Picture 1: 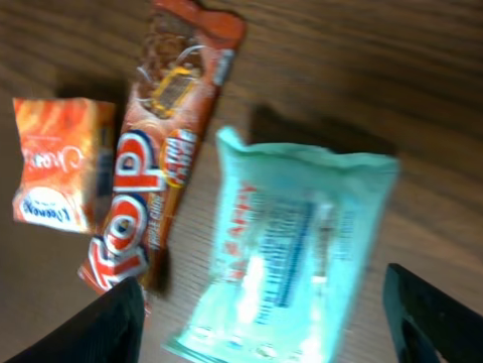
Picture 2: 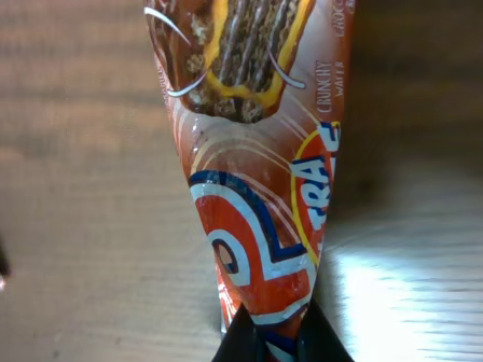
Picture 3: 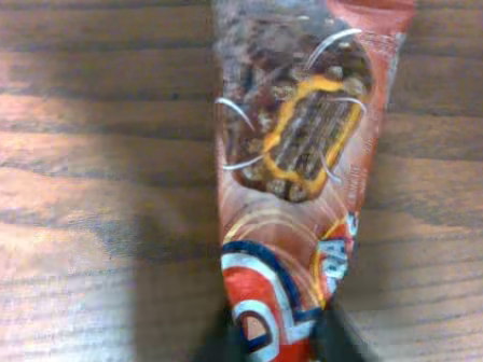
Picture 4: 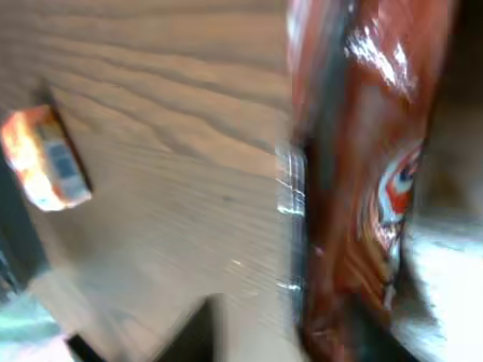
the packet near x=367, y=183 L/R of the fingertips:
right
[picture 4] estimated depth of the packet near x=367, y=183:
0.086 m
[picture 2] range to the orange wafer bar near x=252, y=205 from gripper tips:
0.041 m
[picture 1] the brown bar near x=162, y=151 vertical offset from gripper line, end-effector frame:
up by 0.014 m
